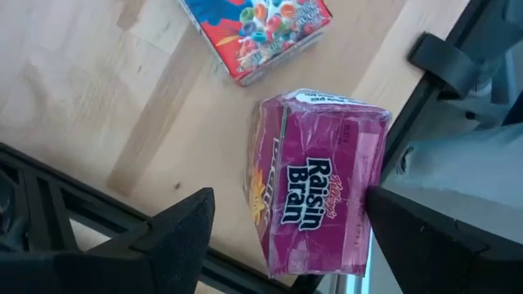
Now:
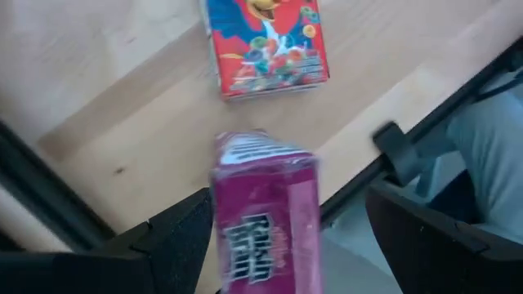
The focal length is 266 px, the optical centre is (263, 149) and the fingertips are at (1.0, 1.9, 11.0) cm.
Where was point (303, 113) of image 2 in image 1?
[321, 66]
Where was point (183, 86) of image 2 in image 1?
[199, 88]
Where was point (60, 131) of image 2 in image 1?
[119, 171]
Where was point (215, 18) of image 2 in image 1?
[198, 11]
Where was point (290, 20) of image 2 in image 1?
out of view
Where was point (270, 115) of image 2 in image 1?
[290, 82]
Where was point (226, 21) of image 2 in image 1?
[209, 9]
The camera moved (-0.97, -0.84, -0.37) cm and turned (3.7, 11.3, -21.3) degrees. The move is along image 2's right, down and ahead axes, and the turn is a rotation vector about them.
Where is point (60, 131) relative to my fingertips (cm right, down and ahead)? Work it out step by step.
In image 1: (119, 171)
Lens distortion: small, but the point shifts too little to triangulate reliably
Estimated depth ≈ 19.7 cm
Right of the camera ≈ -15.3 cm
Down from the camera ≈ -1.4 cm
Offset = (right, down, depth) − fingertips = (-15.3, -1.4, 19.7) − (1.0, 1.9, 11.0) = (-16.3, -3.3, 8.7) cm
Would closing now pinch that exact spot? no
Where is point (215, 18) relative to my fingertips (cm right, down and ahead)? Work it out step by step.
In image 1: (198, 11)
Lens distortion: small
Corrected for the turn = (198, 11) rotated by (-3.7, -11.3, 21.3) degrees = (198, 2)
Shift in x = 198 − 215 = -17 px
Pixels from centre = 198 − 263 = -65 px
Depth = (focal length × move right − pixels from centre × move ahead) ÷ shift = (266 × (-0.97) − (-65) × (-0.37)) ÷ (-17) = (-258.02 − 24.05) ÷ (-17) = -282.07 ÷ (-17) = 16.6 cm
Right of the camera = (x − centre x) × depth ÷ focal length = (215 − 263) × 16.6 ÷ 266 = -3.0 cm
Down from the camera = (y − centre y) × depth ÷ focal length = (18 − 149) × 16.6 ÷ 266 = -8.2 cm
Offset = (right, down, depth) − fingertips = (-3.0, -8.2, 16.6) − (1.0, 1.9, 11.0) = (-4.0, -10.1, 5.6) cm
Would closing now pinch that exact spot? no
